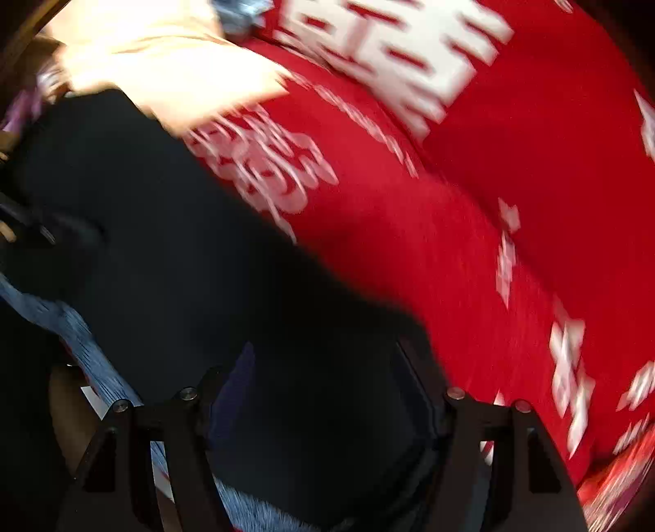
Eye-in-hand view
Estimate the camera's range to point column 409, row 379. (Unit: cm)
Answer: 8.8 centimetres
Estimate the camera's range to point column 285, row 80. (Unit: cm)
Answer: 27.9 centimetres
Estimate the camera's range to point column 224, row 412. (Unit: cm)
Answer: 7.4 centimetres
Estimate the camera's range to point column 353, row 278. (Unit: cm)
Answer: 22.4 centimetres
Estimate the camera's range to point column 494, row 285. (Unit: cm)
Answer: 26.3 centimetres
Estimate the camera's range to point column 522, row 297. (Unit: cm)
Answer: 27.7 centimetres
